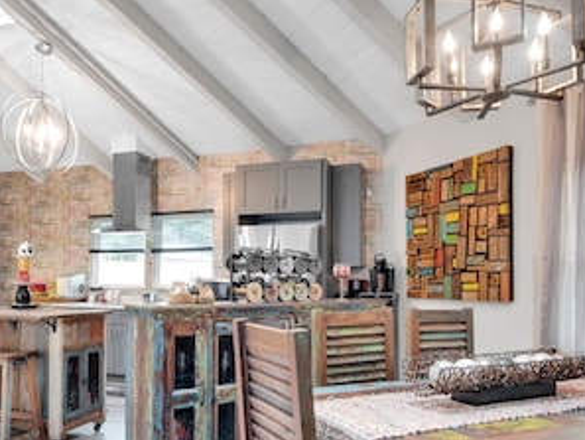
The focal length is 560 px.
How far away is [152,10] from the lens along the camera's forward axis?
4.45 metres

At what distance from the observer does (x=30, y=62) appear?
550 cm

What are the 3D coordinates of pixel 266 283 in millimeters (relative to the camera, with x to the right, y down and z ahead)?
(-148, 369, 3166)

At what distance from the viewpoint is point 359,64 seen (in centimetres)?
441

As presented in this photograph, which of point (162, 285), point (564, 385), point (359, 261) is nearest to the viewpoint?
point (564, 385)

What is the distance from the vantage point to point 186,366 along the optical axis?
2734mm

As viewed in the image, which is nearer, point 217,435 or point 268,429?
point 268,429

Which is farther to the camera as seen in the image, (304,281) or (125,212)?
(125,212)

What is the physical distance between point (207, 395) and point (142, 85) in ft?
11.6

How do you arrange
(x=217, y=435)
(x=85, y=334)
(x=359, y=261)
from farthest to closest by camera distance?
(x=359, y=261), (x=85, y=334), (x=217, y=435)

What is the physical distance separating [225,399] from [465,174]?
8.12 ft

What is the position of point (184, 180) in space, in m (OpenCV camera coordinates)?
(-1.21, -0.41, 6.28)

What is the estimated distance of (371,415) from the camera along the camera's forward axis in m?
1.59

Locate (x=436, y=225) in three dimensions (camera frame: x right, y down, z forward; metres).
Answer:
(1.14, 0.07, 4.52)

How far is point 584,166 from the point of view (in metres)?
3.25

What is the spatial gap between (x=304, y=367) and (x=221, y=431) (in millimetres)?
1854

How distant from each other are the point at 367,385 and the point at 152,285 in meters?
4.65

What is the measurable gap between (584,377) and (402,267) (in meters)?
2.86

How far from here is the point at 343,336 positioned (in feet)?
7.53

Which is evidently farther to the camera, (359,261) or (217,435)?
(359,261)

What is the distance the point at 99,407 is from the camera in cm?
401

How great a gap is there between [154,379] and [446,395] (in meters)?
1.42

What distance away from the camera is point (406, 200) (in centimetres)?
487
